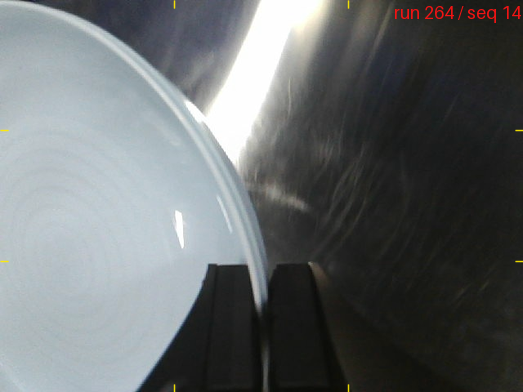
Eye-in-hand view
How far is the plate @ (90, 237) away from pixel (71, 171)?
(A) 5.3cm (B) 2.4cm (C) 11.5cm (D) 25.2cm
(B) 2.4cm

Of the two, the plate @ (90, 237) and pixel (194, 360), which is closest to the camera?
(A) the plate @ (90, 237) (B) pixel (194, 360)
(B) pixel (194, 360)

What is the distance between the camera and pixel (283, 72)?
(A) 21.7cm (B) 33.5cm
(B) 33.5cm

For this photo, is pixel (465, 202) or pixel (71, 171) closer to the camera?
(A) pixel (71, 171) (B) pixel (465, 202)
(A) pixel (71, 171)

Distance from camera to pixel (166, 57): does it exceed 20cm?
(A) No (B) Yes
(B) Yes

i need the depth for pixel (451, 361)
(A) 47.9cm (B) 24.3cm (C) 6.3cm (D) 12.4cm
(B) 24.3cm

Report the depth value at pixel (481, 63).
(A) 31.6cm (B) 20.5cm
(A) 31.6cm

